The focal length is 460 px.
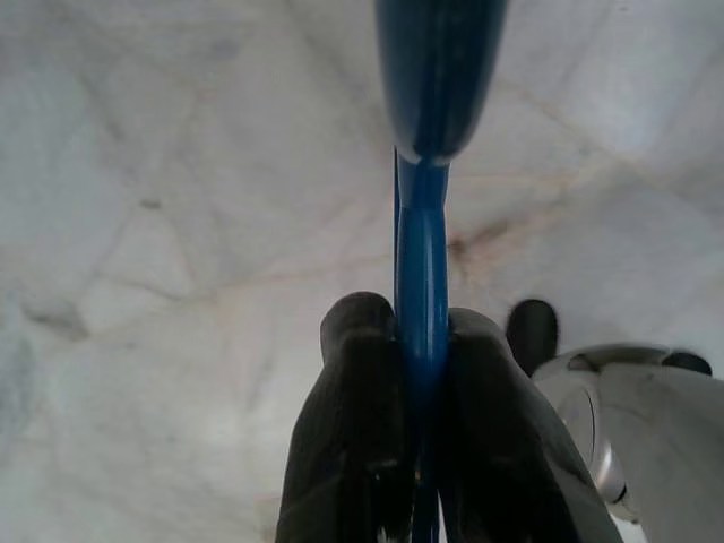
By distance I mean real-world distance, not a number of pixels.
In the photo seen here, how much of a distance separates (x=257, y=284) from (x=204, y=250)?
0.100 metres

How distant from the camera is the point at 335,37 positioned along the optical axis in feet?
2.158

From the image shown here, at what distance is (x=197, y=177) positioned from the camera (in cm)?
70.5

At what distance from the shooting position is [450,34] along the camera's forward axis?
0.067 m

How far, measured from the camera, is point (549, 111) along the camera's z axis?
620 millimetres

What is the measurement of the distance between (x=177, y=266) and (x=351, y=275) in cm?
27.8

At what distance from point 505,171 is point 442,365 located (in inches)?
23.72

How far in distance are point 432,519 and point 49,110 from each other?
0.989 metres

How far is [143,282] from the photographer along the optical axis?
28.76 inches

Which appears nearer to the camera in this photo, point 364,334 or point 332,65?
point 364,334

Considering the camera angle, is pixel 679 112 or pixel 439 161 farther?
pixel 679 112

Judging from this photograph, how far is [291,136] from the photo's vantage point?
2.192ft

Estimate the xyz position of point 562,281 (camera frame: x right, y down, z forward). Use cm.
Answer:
(26.9, 1.4, 63.0)

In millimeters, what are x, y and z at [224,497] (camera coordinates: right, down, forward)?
(-225, 358, 722)

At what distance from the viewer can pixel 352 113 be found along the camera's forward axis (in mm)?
655

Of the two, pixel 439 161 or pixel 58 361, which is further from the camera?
pixel 58 361

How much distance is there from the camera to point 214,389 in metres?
0.716

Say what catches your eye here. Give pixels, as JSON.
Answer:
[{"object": "blue hanger", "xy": [422, 215]}]
